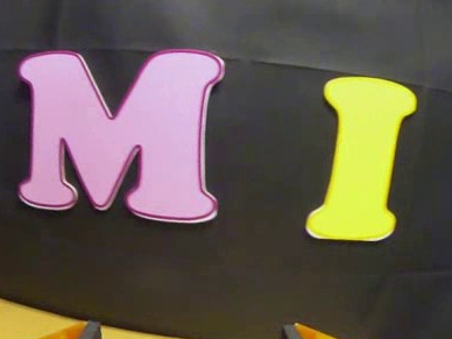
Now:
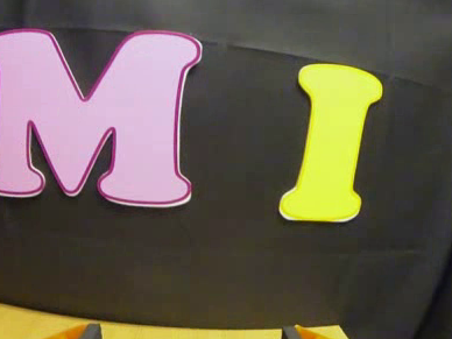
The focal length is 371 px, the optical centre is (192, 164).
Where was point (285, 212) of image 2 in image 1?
[314, 230]
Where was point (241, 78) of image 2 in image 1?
[266, 94]
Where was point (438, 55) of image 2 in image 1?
out of view
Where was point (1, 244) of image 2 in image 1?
[37, 253]
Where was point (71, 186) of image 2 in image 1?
[101, 201]
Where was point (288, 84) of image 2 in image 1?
[314, 99]
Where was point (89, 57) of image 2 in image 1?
[115, 77]
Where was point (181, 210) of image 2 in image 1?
[207, 226]
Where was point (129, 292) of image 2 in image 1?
[159, 305]
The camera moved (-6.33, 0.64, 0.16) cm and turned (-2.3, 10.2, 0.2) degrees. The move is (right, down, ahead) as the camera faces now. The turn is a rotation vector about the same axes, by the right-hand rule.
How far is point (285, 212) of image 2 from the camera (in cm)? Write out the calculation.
Match in image 1: (314, 230)
Lens distortion: too large to triangulate
Estimated depth: about 60.9 cm
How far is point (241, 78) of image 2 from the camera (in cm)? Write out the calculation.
Match in image 1: (266, 94)
Lens distortion: too large to triangulate
Estimated depth: about 56.1 cm
